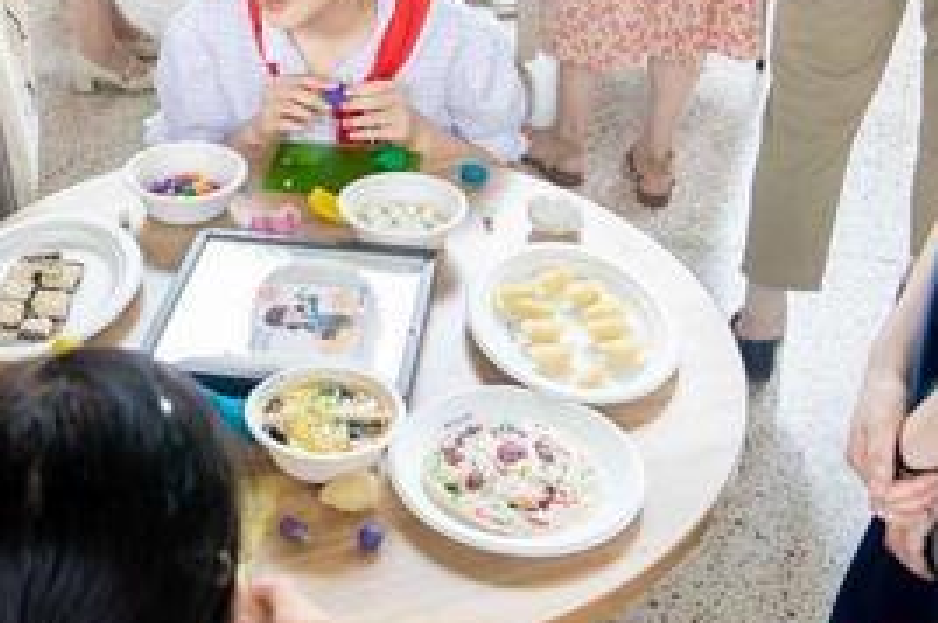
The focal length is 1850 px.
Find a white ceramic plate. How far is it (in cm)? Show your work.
Position in the image: (533, 414)
Edges: (393, 449), (645, 488)
Size in pixels = sqrt((645 - 393)^2 + (488 - 449)^2) = 255 px
Actual size: about 21.9 cm
Distance from the camera = focal length * actual size / size in pixels = 1850 * 21.9 / 255 = 158.9 cm
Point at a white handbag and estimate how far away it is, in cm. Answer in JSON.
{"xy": [8, 50], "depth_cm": 212.8}
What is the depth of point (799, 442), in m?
2.56
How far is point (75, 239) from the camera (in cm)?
191.5
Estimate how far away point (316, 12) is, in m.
2.23
